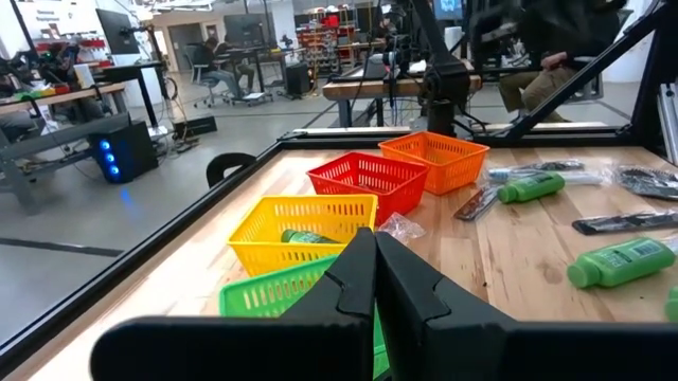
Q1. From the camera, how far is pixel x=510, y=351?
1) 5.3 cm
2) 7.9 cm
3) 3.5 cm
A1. 3)

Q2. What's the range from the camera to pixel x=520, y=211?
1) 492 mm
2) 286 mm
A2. 1)

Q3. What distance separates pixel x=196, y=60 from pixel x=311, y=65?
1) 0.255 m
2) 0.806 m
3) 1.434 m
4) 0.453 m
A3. 3)

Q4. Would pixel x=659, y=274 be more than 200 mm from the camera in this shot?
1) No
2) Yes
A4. 2)

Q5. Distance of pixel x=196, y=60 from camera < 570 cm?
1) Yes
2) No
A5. 1)

